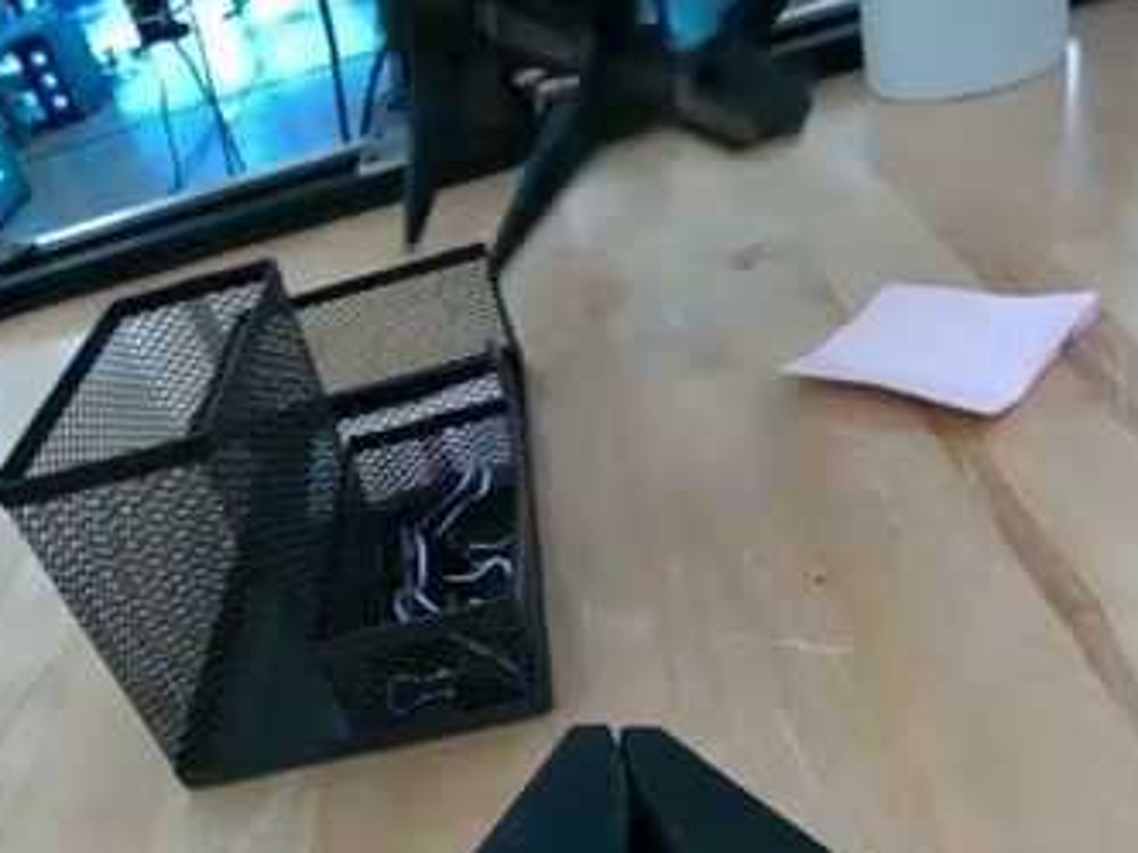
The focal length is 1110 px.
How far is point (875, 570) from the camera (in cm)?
28.9
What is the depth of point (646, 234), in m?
0.511
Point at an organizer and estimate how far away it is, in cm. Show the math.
Position in the image: (310, 525)
Edges: (224, 273), (330, 758)
Span in pixels = √((330 - 224)² + (758 - 273)²) = 496 px
Actual span ≈ 14.0 cm
Distance = focal length · actual span / span in pixels = 1110 · 14.0 / 496 = 31.3 cm
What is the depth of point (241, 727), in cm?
29.8
